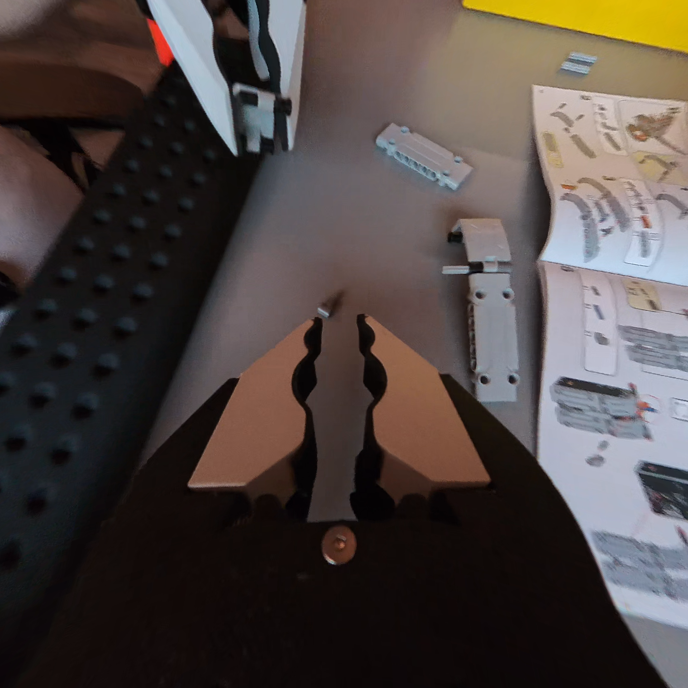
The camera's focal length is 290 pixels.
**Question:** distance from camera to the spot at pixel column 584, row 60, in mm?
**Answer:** 258 mm

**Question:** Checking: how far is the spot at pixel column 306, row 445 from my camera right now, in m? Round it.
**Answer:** 0.07 m

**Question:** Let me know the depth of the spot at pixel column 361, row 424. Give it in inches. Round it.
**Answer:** 6 in

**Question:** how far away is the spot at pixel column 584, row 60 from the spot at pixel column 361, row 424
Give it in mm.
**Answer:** 374 mm

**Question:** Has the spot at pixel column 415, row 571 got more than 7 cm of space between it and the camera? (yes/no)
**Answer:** No

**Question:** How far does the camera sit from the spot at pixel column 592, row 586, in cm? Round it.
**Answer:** 5 cm

